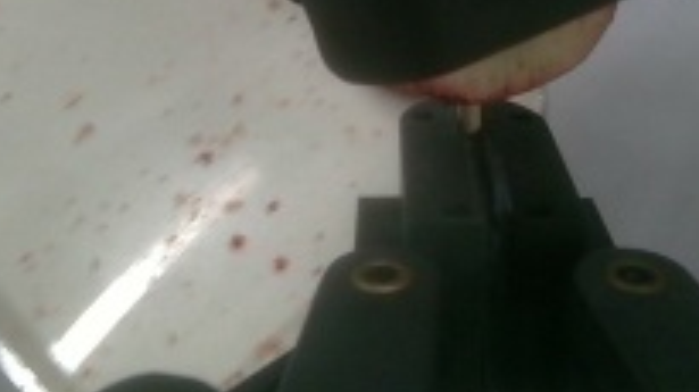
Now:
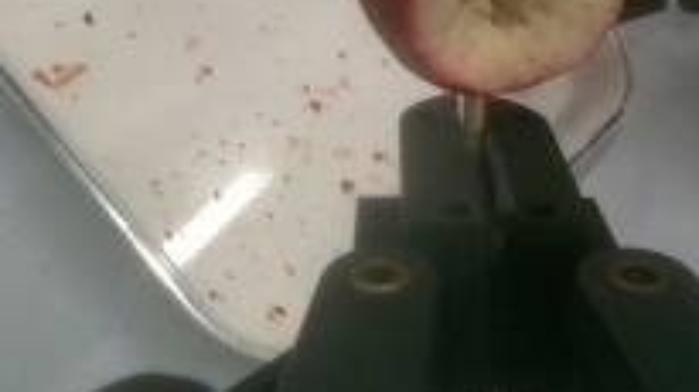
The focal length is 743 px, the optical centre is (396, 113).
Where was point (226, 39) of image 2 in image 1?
[111, 92]
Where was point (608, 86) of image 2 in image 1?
hidden
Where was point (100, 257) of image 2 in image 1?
out of view
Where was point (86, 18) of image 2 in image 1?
out of view
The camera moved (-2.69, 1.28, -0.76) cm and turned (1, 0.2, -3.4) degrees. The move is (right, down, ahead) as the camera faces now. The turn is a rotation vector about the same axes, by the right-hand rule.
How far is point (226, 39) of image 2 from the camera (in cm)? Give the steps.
In image 1: (111, 92)
Lens distortion: small
Without the rotation = (111, 92) rotated by (-1, -0.2, 3.4) degrees = (110, 88)
Parallax in x = 110 - 226 = -116 px
Pixels from centre = 110 - 396 = -286 px
Depth = (focal length * move right - pixels from centre * move ahead) / parallax = (743 * (-2.69) - (-286) * (-0.76)) / (-116) = (-1998.67 - 217.36) / (-116) = -2216.03 / (-116) = 19.1 cm
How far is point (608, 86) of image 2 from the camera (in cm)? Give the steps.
In image 1: hidden, so can't triangulate
Depth: about 21.7 cm
